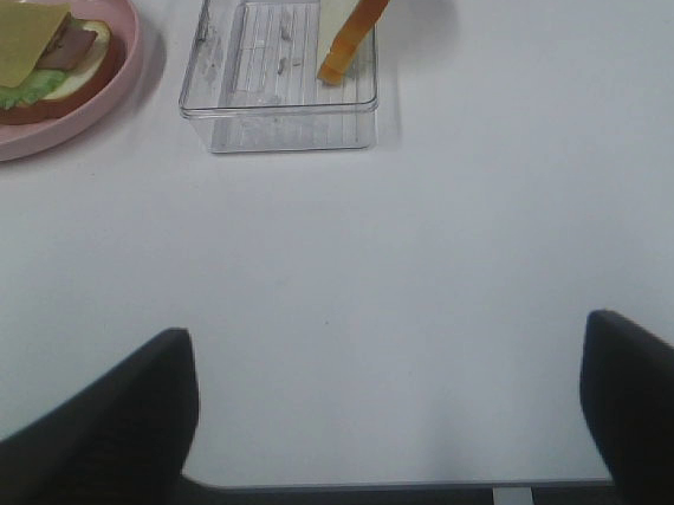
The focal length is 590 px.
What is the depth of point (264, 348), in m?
0.347
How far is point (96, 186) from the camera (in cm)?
41.9
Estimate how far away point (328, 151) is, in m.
0.431
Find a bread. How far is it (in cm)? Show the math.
Location: (90, 76)
Endpoints: (26, 123), (111, 37)
Size in the image = √((111 - 26)² + (123 - 37)²) = 121 px
Actual size ≈ 9.3 cm
Depth = focal length · actual size / size in the image = 590 · 9.3 / 121 = 45.3 cm
